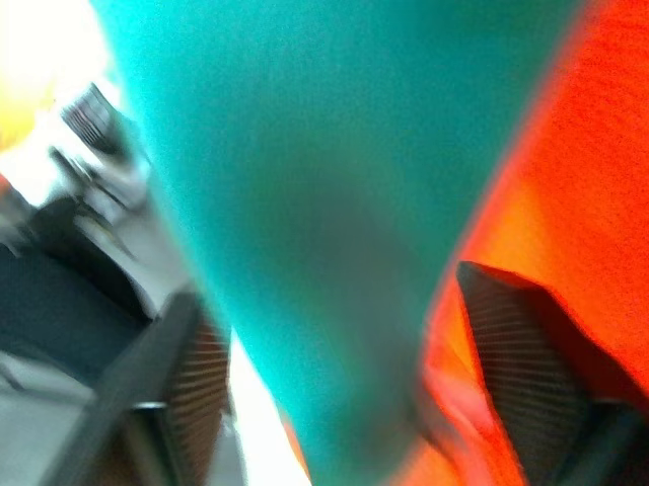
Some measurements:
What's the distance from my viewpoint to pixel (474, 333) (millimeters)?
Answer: Approximately 94mm
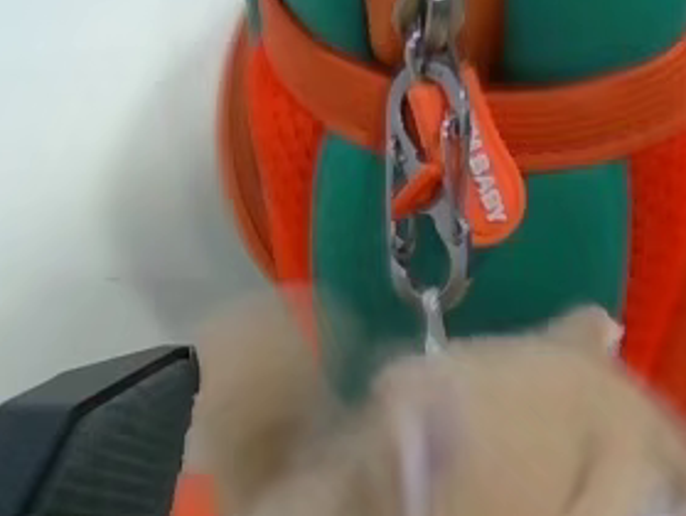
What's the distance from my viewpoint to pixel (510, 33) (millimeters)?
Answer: Approximately 140mm
